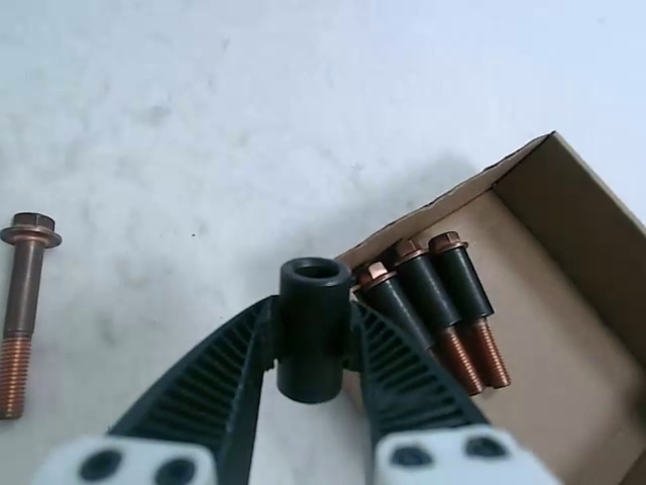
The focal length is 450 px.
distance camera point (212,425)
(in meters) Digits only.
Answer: 0.084
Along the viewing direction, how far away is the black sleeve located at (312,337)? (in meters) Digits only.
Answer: 0.124
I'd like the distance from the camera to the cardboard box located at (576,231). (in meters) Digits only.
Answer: 0.238
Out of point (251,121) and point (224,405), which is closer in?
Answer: point (224,405)
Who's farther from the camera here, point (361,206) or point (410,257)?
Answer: point (361,206)
